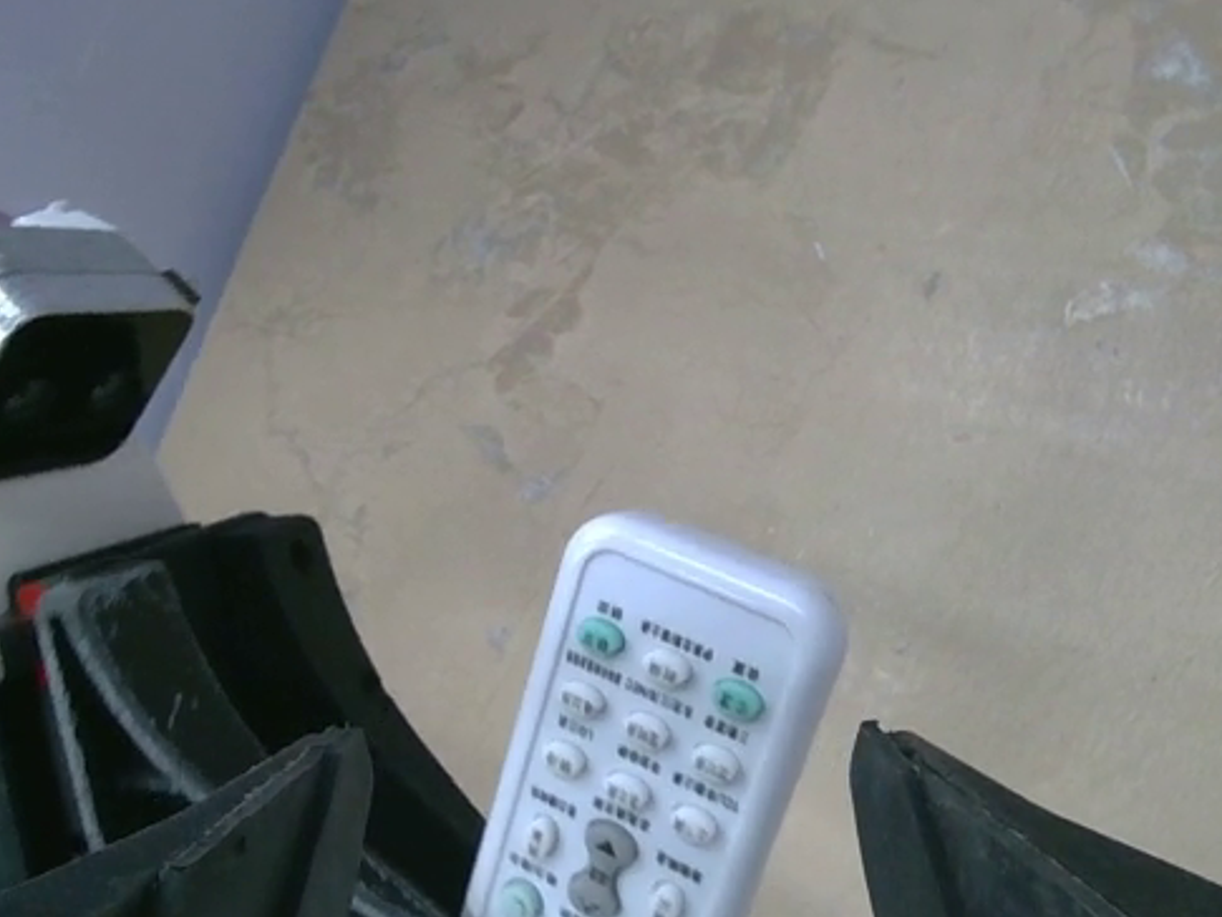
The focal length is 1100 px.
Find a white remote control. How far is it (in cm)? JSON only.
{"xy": [696, 633], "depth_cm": 17.3}
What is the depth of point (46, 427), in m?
0.19
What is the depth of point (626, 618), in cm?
17.8
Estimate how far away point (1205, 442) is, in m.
0.34
